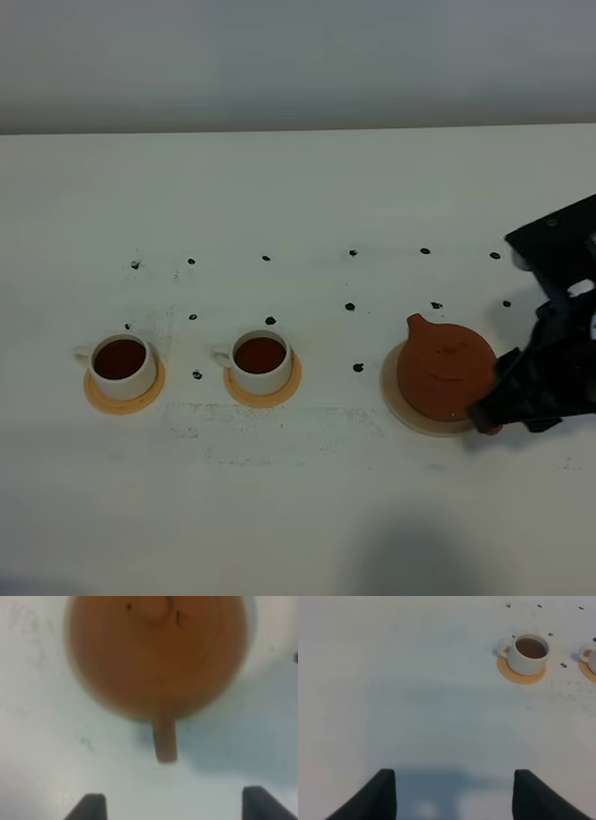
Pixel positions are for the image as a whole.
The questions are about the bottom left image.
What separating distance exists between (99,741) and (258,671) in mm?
106

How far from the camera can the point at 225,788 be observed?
23.8 centimetres

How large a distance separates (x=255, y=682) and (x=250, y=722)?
25 mm

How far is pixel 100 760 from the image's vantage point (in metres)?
0.240

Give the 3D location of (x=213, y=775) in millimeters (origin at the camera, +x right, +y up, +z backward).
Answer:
(40, -41, -238)

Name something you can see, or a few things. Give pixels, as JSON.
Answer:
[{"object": "loop handle", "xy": [166, 741]}, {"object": "teapot", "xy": [155, 631]}]

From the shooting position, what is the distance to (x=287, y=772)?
237mm

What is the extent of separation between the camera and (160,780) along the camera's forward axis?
240mm

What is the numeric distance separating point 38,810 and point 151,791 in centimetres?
7.1

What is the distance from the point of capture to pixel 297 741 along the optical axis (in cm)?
23.6

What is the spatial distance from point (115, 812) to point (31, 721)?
2.97 inches

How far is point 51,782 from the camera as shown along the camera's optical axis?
0.242m

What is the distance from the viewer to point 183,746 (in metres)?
0.238

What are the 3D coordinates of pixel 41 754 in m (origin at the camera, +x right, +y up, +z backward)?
(-0.066, -0.028, -0.241)

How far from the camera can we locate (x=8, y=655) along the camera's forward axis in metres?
0.239
